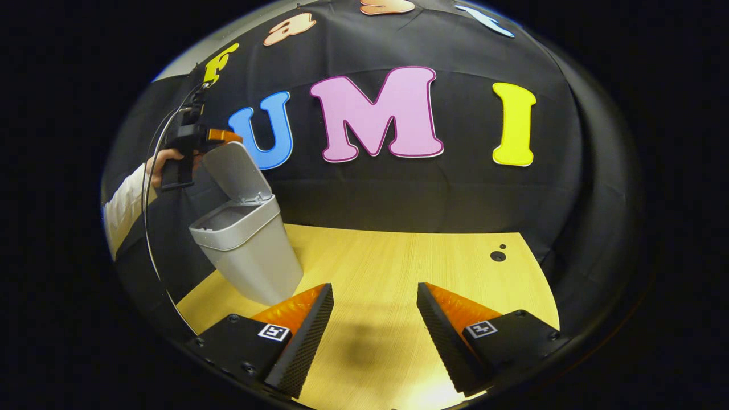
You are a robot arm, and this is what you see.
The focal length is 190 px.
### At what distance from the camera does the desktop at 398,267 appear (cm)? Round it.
53 cm.

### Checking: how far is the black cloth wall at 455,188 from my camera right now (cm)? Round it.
52 cm.

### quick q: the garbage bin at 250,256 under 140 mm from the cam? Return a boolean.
False

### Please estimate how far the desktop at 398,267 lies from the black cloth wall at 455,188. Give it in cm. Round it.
34 cm.

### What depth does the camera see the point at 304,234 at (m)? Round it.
0.75 m.

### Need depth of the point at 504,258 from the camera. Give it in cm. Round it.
47 cm.

